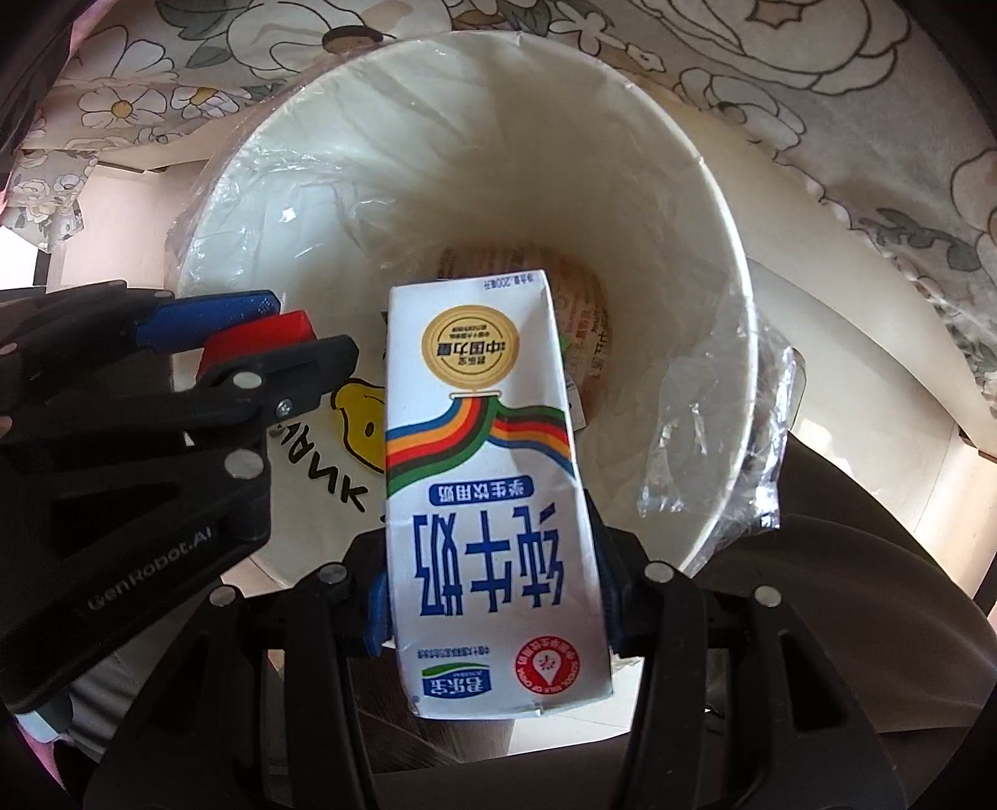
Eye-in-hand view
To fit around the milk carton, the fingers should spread five centimetres.
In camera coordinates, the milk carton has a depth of nine centimetres.
